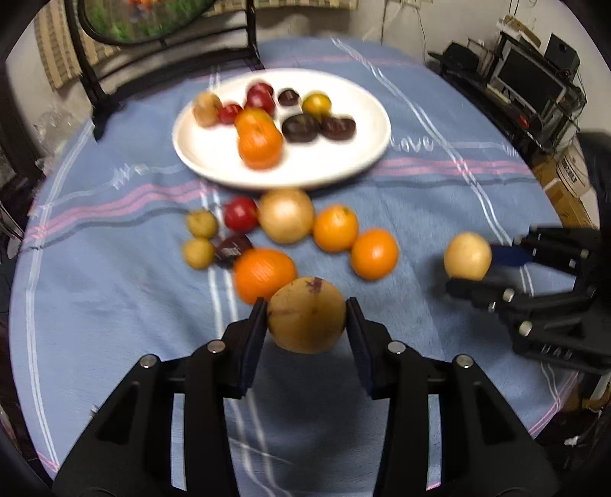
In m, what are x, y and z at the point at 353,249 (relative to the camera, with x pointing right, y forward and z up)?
(0.036, 0.173, -0.005)

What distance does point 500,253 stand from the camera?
0.430 feet

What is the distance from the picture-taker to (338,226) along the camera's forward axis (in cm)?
17.2

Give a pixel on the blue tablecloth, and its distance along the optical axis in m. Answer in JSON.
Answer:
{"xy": [115, 306], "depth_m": 0.157}

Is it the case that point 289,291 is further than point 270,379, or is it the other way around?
point 270,379

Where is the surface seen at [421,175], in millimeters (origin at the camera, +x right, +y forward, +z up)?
(134, 240, 77)

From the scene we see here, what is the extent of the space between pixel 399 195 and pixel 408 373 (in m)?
0.196

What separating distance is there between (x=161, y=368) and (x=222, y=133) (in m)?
0.266

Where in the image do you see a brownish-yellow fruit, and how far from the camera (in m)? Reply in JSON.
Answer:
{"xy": [306, 314], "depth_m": 0.102}

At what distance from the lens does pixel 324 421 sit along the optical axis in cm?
13.1

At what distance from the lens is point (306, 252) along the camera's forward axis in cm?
19.6

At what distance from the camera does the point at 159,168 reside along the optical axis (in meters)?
0.233

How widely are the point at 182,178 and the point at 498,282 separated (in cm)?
29.7

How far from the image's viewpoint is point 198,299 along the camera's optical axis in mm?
171

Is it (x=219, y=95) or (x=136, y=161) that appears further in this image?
(x=219, y=95)

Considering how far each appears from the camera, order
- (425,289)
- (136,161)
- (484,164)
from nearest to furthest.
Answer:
(425,289), (136,161), (484,164)

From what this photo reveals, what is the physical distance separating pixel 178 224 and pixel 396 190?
21.9 cm

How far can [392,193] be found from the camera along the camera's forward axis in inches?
8.85

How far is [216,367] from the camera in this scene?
0.069 metres
